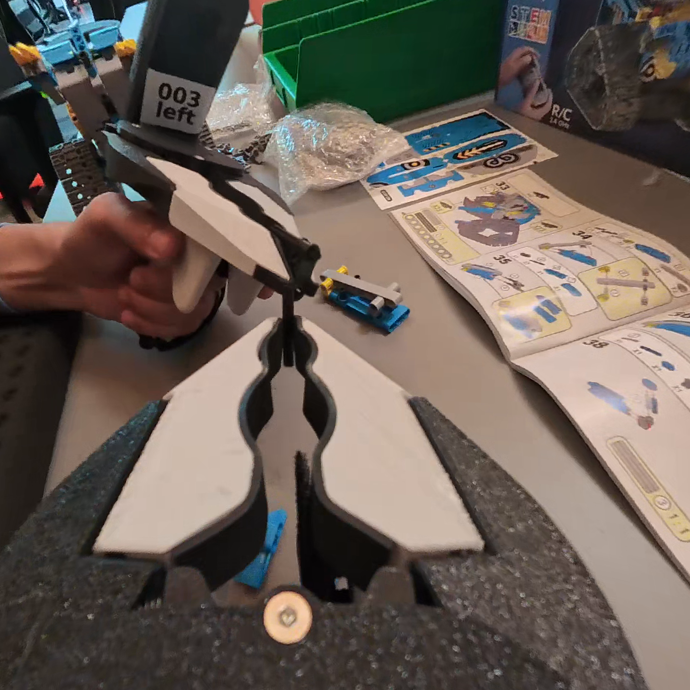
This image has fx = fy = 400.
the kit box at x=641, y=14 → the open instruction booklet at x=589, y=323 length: 243 mm.
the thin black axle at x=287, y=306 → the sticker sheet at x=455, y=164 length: 336 mm.
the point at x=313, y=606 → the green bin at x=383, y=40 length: 508 mm.
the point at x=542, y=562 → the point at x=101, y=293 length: 283 mm.
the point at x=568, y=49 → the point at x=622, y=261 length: 228 mm.
